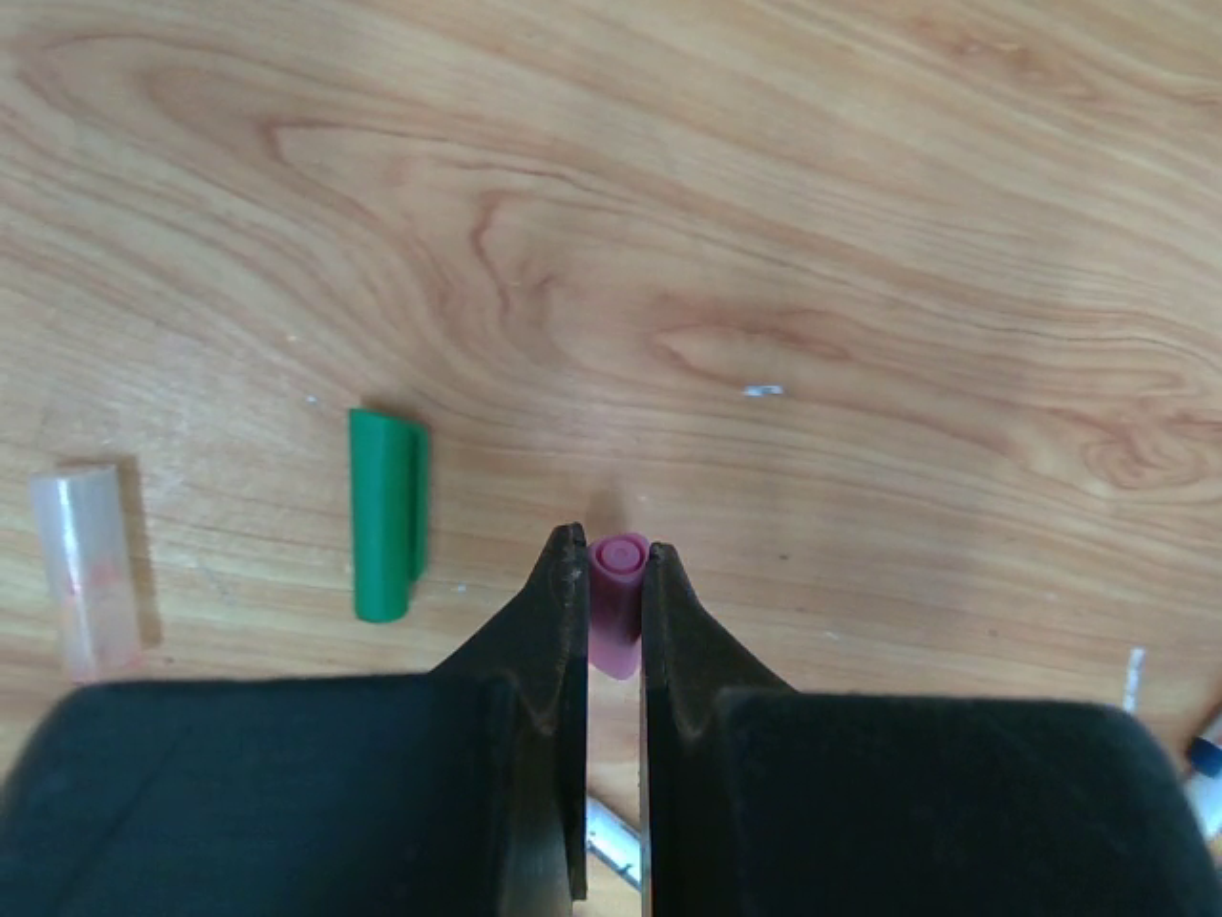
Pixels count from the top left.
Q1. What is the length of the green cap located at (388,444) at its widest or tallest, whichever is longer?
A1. 1.6 inches

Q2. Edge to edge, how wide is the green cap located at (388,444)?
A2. 0.6 inches

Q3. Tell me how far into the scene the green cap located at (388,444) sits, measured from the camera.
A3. 5.5 inches

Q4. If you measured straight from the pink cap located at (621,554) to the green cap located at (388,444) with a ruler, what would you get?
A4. 1.9 inches

